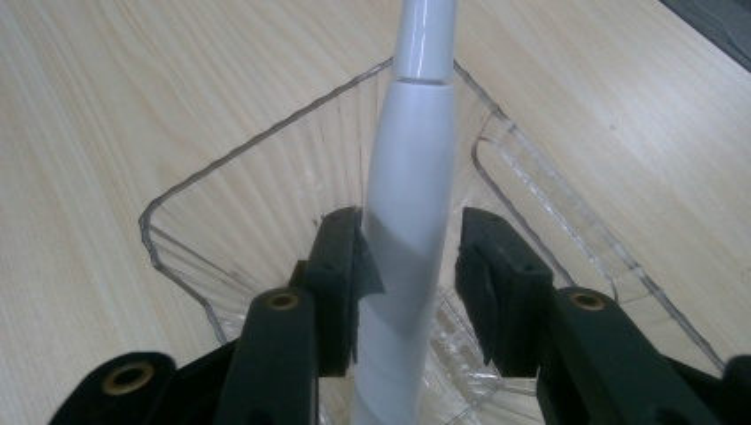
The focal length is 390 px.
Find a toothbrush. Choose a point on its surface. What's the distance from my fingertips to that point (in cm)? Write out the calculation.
Where the fingertips would meet: pixel (405, 241), depth ≈ 11.2 cm
Toothbrush: pixel (408, 199), depth ≈ 8.4 cm
Forward = object depth - fingertip depth = 8.4 - 11.2 = -2.8 cm
Right of the fingertips ≈ -0.2 cm
Down from the fingertips ≈ -1.1 cm
Straight-line distance = √(forward² + right² + down²) = √((-2.8)² + (-0.2)² + (-1.1)²) = 3.0 cm
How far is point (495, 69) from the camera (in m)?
0.252
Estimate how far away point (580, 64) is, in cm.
25.8
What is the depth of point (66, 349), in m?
0.177
